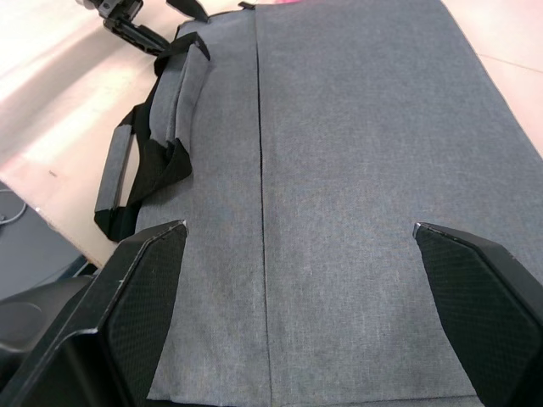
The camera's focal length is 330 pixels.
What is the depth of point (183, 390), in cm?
16.7
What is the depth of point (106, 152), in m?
0.282
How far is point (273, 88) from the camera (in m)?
0.280
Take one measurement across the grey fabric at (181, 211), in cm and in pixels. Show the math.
Actual size ≈ 8.6 cm
Edges: (139, 213), (261, 208)
Size in the image = √((261 − 139)² + (213 − 208)²) = 122 px
